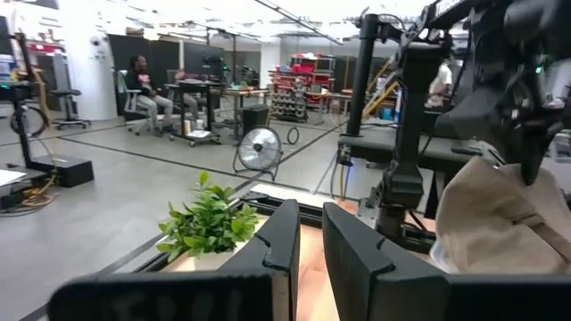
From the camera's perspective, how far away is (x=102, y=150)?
379.7 cm

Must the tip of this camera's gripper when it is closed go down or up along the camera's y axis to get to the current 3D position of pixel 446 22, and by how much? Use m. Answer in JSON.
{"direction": "up", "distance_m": 0.240}

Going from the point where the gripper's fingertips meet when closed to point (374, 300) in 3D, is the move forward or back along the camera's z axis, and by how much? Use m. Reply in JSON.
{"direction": "back", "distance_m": 0.049}

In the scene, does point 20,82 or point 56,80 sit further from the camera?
point 56,80

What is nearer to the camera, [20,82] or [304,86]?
[20,82]

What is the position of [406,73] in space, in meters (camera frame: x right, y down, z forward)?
(0.221, -0.167, 0.537)

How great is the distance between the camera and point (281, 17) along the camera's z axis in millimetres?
4942

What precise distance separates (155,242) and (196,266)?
172.2 cm

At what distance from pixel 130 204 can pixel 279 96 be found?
10.748 feet

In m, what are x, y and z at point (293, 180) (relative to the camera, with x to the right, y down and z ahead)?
(0.064, 0.190, 3.164)

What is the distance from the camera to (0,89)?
7.895 ft

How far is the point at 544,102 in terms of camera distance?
30.0cm

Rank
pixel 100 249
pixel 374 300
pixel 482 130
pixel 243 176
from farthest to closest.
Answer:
pixel 243 176, pixel 100 249, pixel 482 130, pixel 374 300

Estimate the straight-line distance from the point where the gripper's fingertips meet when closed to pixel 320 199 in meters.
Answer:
0.730

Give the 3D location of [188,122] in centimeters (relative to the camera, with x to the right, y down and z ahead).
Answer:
(-147.3, -60.1, 427.6)

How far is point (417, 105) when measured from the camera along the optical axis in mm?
552

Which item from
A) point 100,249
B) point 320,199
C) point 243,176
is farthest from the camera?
point 243,176

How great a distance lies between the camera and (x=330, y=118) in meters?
5.605

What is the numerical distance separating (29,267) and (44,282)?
211 millimetres

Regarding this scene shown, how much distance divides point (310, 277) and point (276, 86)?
4.825 meters

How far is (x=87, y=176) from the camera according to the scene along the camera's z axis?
2856 millimetres

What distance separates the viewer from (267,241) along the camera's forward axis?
2.85 inches

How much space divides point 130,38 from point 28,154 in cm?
259.5

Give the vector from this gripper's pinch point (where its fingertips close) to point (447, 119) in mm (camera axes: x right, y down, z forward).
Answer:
(198, -77, 266)

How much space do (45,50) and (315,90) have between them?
4.151 meters

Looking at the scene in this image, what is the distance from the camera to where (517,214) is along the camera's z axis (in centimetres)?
34.9
